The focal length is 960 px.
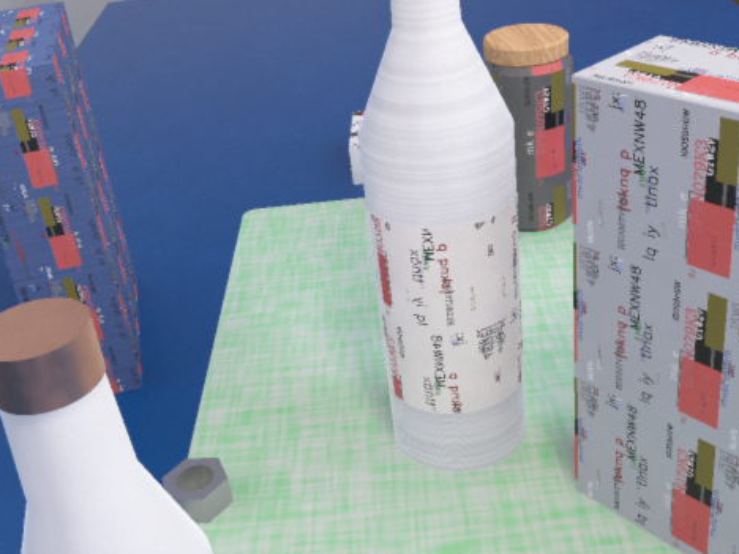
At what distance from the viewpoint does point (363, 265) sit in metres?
0.73

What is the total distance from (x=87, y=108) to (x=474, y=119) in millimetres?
332

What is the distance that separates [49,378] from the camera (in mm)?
245

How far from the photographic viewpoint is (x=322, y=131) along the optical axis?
0.99 m

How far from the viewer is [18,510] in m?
0.54

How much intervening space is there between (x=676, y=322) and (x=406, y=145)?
141 millimetres

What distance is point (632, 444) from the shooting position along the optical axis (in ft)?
1.49

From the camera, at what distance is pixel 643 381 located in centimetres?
43.1

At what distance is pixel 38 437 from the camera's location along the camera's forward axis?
0.831 ft

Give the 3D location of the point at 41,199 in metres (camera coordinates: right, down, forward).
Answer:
(-0.188, -0.045, 0.552)

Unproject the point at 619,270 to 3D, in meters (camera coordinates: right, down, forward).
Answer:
(0.109, -0.003, 0.415)

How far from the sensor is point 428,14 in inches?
16.60

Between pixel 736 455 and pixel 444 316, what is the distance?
14.8 centimetres

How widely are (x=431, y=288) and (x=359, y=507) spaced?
0.13 metres

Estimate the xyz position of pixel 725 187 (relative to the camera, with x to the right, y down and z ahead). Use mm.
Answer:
(133, -34, 356)

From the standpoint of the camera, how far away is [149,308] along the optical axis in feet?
2.35
